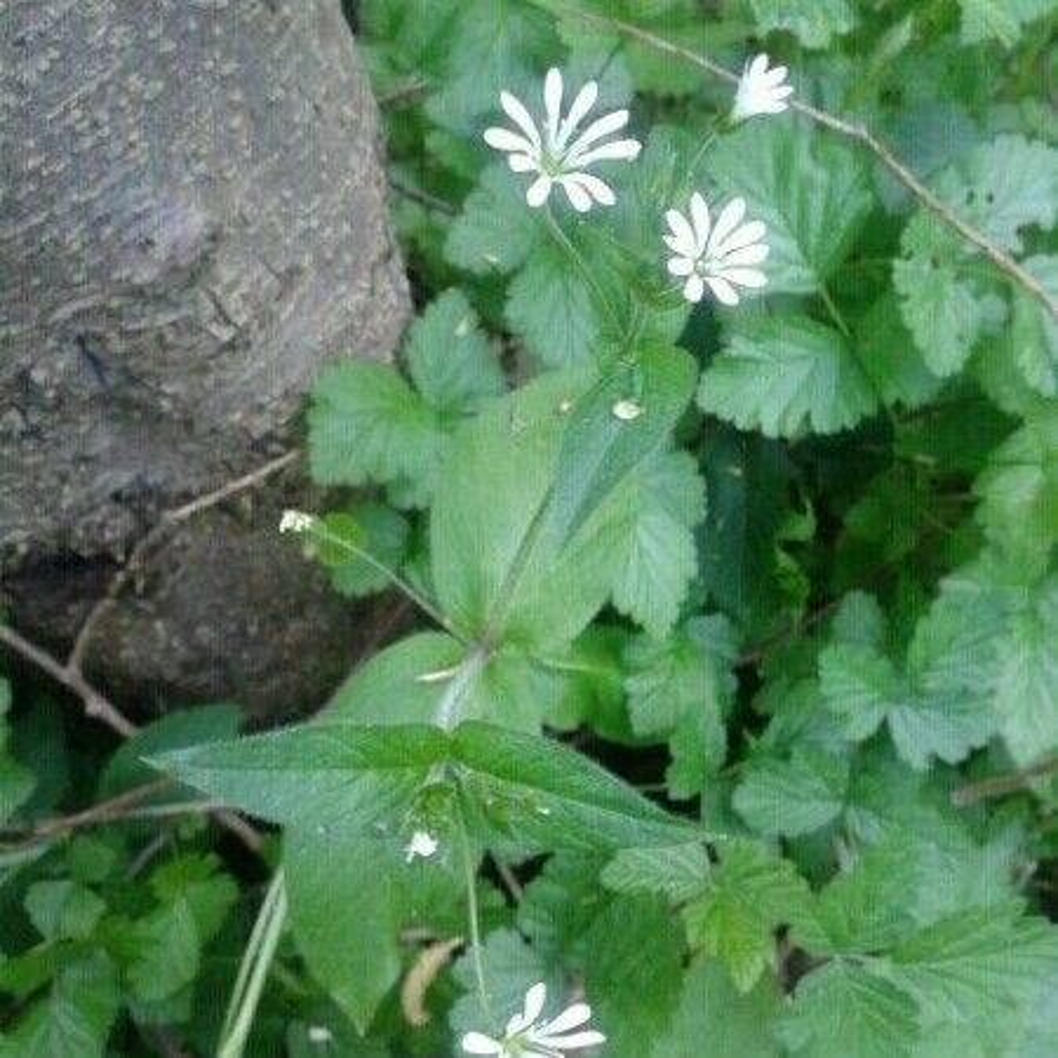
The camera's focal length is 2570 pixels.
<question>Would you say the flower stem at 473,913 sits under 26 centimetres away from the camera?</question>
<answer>No.</answer>
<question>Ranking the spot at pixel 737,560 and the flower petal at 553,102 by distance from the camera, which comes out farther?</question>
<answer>The farther one is the spot at pixel 737,560.</answer>
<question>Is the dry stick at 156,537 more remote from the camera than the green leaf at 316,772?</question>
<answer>Yes.</answer>
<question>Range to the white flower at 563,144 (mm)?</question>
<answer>Maybe 361 millimetres.</answer>
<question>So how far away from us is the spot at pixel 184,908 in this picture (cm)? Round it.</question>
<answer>About 43 centimetres.</answer>
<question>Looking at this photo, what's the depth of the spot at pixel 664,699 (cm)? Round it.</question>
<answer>Approximately 43 centimetres.</answer>
